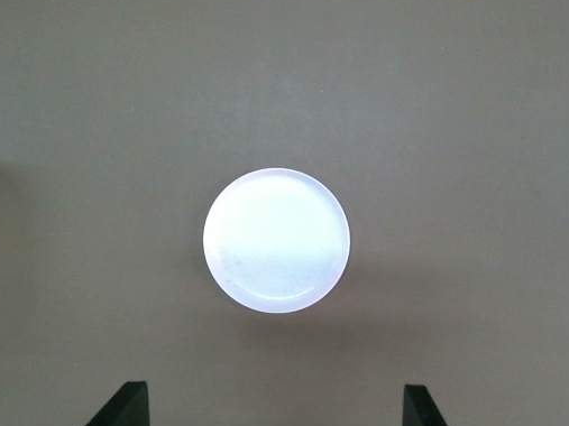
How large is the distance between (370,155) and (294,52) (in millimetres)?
162

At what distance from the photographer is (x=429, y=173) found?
555 mm

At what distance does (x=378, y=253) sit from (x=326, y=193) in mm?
107

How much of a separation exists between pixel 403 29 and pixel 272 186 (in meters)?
0.258

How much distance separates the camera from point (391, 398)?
570 millimetres

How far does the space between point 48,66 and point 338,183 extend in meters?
0.398

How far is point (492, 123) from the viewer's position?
0.548 metres

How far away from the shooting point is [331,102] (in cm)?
55.9

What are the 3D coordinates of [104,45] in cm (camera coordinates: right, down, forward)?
(-22.7, -21.2, 57.2)

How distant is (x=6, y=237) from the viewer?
1.938ft

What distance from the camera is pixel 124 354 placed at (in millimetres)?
589

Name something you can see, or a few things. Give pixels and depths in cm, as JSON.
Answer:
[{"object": "pale pink plate", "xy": [277, 241], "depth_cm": 56.4}]

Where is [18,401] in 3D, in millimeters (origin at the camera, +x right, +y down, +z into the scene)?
(-365, 260, 599)

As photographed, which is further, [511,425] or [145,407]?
[511,425]

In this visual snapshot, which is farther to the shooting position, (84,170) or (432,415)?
(84,170)

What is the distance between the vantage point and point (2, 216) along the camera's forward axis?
590mm

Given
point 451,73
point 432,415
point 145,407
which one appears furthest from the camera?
point 451,73

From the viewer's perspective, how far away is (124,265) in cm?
58.4
